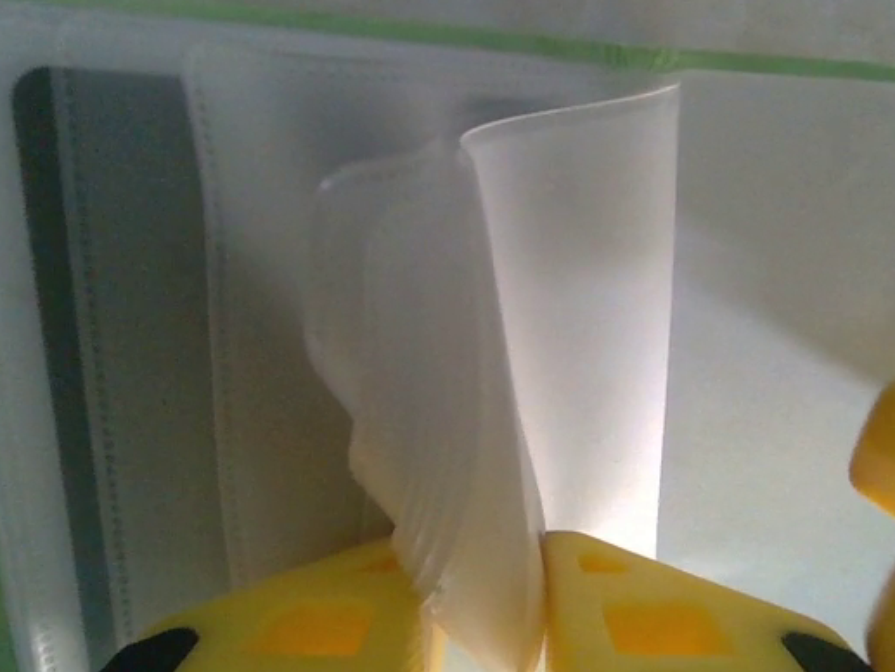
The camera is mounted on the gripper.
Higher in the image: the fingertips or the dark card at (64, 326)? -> the dark card at (64, 326)
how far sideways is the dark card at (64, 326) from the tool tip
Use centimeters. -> left by 4 centimeters
